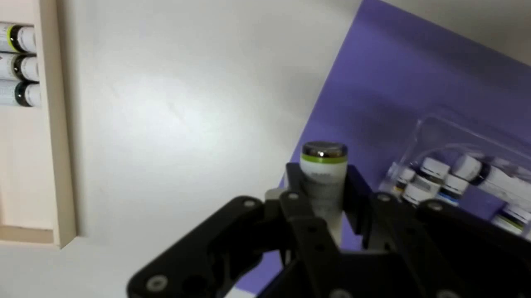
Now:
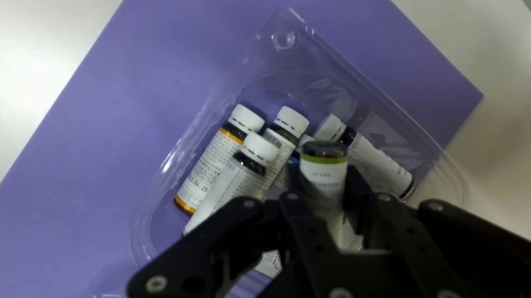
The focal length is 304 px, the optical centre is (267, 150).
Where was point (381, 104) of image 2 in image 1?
[509, 134]
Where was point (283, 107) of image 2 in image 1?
[427, 159]
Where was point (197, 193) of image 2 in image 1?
hidden
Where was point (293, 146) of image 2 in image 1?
[438, 186]
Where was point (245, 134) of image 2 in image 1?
[405, 184]
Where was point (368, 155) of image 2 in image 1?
[504, 184]
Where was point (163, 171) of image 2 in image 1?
hidden
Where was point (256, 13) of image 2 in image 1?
[395, 97]
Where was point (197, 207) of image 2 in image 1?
hidden
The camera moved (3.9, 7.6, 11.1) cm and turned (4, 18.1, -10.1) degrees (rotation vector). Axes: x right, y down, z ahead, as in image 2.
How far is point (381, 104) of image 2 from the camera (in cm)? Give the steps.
Match in image 1: (509, 134)
Lens distortion: small
With the camera's turn undone = (509, 134) rotated by (-4, -18.1, 10.1) degrees = (379, 184)
Shift in y = 184 − 104 = 80 px
Pixels from centre = 184 − 150 = 34 px
Depth = (focal length × move down − pixels from centre × move ahead) / shift = (304 × 7.6 − 34 × 11.1) / 80 = (2310.4 − 377.4) / 80 = 1933 / 80 = 24.2 cm
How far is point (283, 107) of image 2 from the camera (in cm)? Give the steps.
Match in image 1: (427, 159)
Lens distortion: small
With the camera's turn undone = (427, 159) rotated by (-4, -18.1, 10.1) degrees = (314, 196)
Shift in y = 196 − 107 = 89 px
Pixels from centre = 196 − 150 = 46 px
Depth = (focal length × move down − pixels from centre × move ahead) / shift = (304 × 7.6 − 46 × 11.1) / 89 = (2310.4 − 510.6) / 89 = 1799.8 / 89 = 20.2 cm
